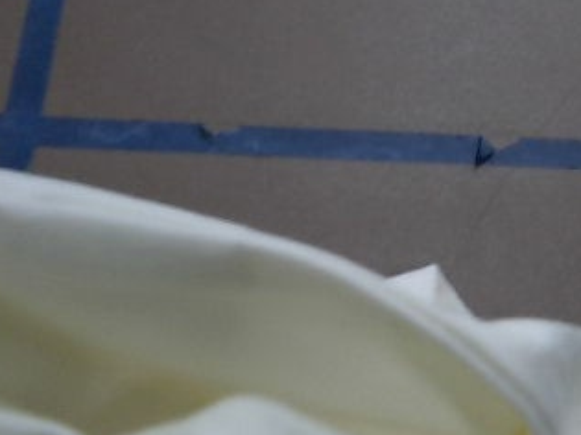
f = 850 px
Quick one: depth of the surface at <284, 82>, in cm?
24.0cm.
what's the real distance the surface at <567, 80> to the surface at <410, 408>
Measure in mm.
113mm.
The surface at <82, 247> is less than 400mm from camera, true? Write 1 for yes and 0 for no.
1
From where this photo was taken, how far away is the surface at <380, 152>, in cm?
23.0cm.
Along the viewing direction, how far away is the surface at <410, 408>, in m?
0.203m.
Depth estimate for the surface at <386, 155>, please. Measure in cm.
23.0cm.
